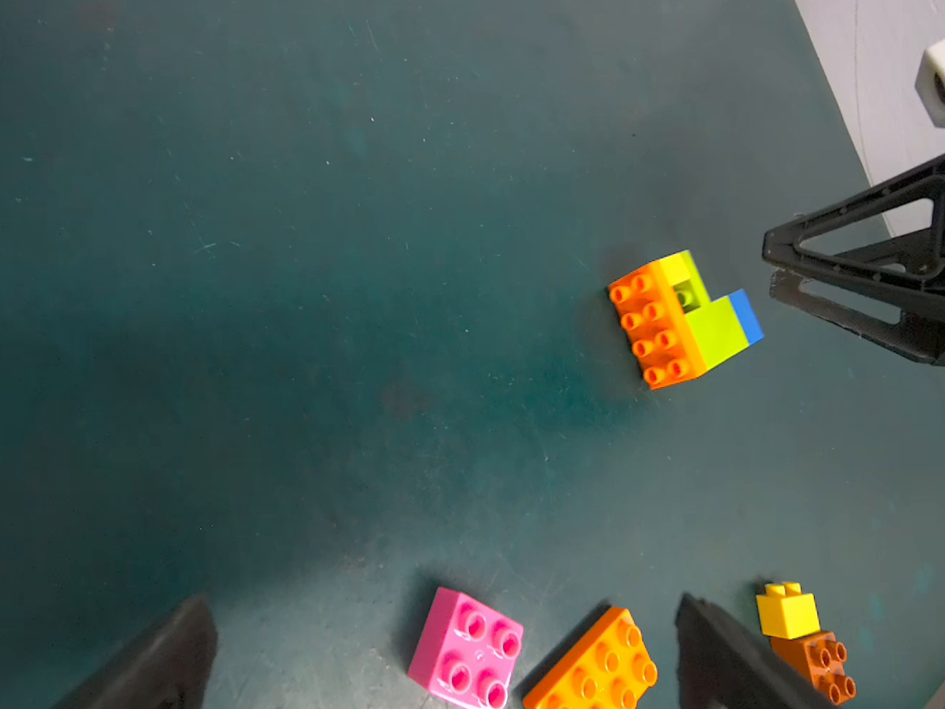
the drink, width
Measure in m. not found
Point to the loose magenta brick, then give the depth in m. (469,655), 0.170 metres
